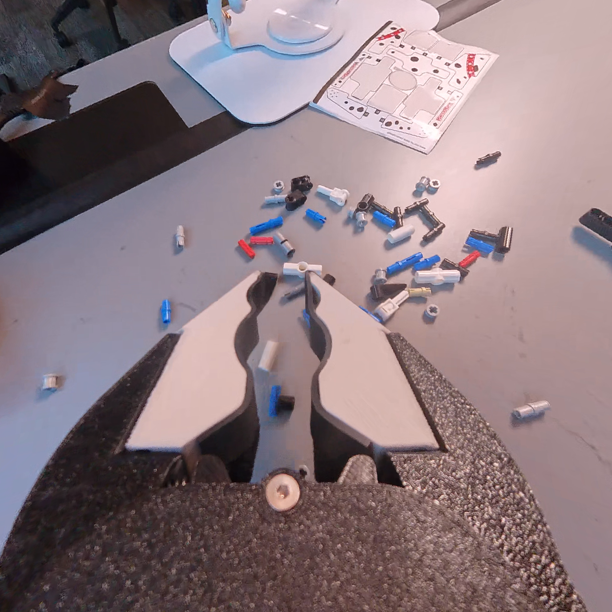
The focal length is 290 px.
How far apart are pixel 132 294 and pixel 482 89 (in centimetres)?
31.5

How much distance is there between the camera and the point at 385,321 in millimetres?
176

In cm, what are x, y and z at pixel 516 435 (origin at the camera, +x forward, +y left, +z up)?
(15.2, -10.4, -6.5)

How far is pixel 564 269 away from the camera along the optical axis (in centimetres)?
18.6

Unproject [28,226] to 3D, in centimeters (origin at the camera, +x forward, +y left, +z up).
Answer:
(20.7, 20.8, 5.9)

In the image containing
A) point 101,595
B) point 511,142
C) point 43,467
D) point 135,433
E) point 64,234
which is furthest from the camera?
point 511,142

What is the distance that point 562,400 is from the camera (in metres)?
0.158

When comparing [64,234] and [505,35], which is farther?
[505,35]

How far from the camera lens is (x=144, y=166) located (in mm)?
228

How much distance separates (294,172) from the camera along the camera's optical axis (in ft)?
0.726

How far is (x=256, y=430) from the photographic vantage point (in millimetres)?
146

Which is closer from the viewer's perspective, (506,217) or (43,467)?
(43,467)

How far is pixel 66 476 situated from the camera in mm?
55

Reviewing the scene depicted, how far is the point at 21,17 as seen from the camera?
1.640 metres

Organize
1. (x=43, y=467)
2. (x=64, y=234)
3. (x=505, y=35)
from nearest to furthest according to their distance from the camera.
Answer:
1. (x=43, y=467)
2. (x=64, y=234)
3. (x=505, y=35)

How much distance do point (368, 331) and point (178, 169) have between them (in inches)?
8.28

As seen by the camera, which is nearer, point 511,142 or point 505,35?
point 511,142

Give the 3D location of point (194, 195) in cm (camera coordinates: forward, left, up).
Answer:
(21.5, 8.4, 8.3)

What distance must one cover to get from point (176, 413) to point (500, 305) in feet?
0.601

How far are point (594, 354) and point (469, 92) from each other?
217 millimetres

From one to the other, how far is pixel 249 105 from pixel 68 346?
0.755 feet

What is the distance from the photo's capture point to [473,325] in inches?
6.85

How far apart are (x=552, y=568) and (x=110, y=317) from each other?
0.213 m
